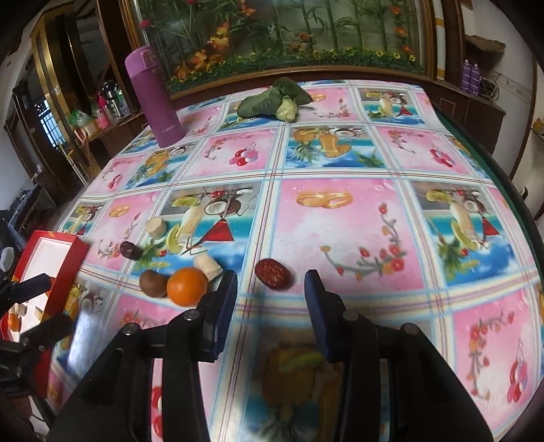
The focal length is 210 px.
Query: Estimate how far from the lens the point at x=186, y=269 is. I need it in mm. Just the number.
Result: 142
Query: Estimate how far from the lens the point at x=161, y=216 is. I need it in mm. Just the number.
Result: 227
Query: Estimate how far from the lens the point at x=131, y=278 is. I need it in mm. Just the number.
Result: 175
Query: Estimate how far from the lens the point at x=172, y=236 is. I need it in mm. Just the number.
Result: 202
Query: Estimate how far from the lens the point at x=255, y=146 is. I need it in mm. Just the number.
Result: 292
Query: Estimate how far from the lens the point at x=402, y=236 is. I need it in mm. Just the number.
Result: 154
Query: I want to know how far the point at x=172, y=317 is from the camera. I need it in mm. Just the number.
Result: 143
